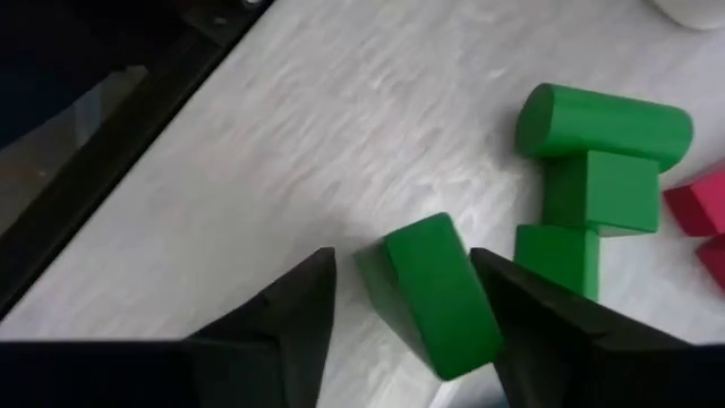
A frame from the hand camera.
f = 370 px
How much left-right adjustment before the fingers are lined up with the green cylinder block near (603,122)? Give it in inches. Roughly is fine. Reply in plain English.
Measured sideways from the fingers, the position of the green cylinder block near (603,122) is 3 inches right.

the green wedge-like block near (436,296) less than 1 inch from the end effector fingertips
No

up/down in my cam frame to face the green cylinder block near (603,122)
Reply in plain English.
To point right at the green cylinder block near (603,122), the image-frame shift for the gripper is up.

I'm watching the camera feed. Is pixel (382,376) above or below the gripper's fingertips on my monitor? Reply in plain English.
Pixel (382,376) appears below the gripper's fingertips in the picture.

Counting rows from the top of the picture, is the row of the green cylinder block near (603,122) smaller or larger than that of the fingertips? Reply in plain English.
The row number is smaller for the green cylinder block near (603,122).

